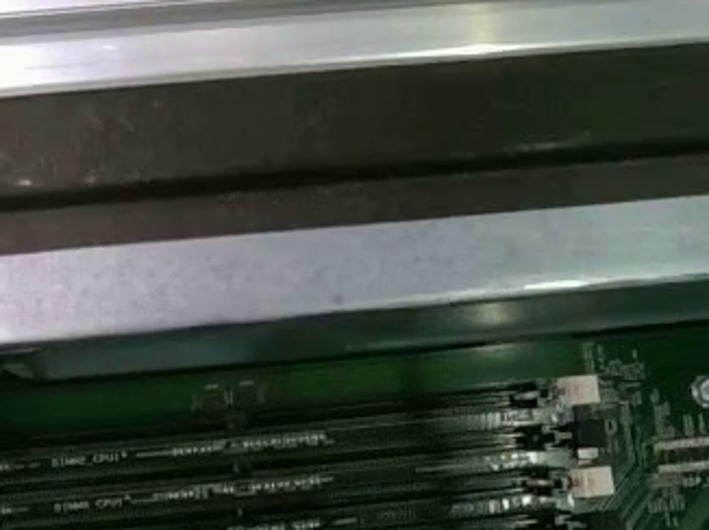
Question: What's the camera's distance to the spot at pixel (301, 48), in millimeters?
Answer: 249 mm

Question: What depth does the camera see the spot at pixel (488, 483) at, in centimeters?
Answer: 21.1 cm

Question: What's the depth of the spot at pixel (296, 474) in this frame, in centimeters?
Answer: 20.5 cm

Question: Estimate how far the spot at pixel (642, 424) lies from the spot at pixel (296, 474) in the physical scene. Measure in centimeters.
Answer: 8.7 cm

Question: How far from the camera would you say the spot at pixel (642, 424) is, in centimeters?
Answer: 22.4 cm

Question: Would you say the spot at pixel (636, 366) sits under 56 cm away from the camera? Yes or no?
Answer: Yes

